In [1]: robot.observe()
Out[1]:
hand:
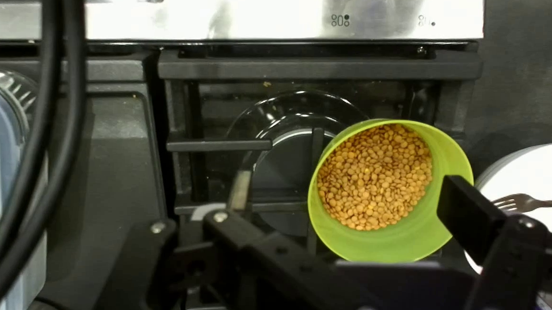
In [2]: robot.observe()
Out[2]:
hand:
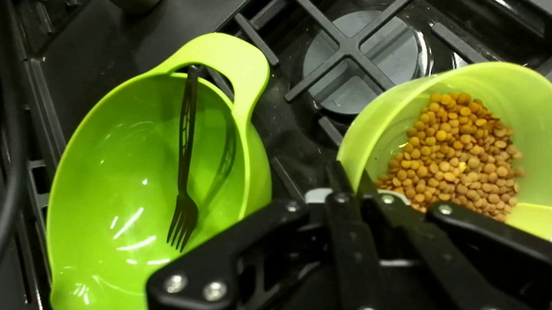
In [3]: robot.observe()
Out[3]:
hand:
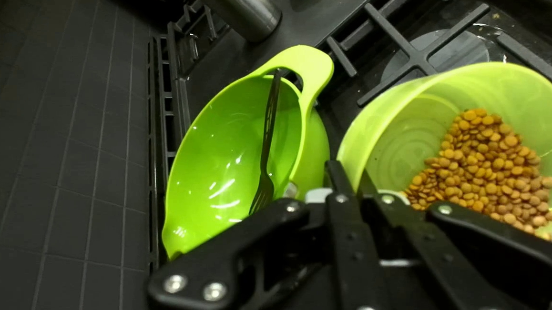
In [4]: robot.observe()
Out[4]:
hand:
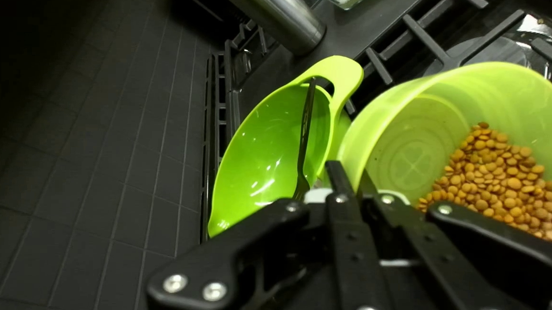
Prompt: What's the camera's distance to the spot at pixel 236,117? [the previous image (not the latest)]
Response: ~0.394 metres

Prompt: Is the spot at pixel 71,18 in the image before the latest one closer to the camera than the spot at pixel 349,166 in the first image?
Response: No

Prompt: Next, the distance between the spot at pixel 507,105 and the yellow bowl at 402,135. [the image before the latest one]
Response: ~0.056 metres

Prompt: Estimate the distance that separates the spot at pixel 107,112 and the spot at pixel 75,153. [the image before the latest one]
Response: ~0.122 metres

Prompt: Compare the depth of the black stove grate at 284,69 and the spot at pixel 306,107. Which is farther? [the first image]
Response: The spot at pixel 306,107

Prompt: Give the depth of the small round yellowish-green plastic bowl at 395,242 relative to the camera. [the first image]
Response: ~0.284 metres

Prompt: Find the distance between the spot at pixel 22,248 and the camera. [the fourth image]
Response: ~0.397 metres

